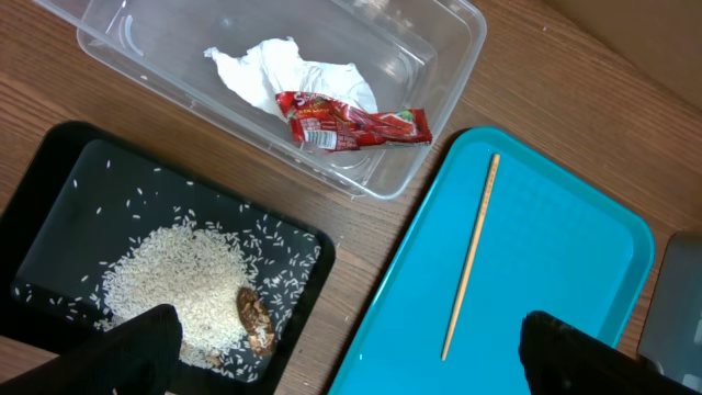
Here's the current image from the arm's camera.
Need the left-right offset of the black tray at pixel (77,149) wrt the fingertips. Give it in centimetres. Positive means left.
25.6
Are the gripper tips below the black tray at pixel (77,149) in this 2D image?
yes
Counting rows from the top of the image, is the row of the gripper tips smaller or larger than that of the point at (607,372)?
smaller
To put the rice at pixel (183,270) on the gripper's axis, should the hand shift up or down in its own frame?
down
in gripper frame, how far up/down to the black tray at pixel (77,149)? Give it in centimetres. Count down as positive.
3.2
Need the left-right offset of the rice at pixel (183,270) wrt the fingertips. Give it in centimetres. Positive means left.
16.5
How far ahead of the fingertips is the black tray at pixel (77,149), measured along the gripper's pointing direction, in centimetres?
24.4
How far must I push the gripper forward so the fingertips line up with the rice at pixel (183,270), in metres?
0.209
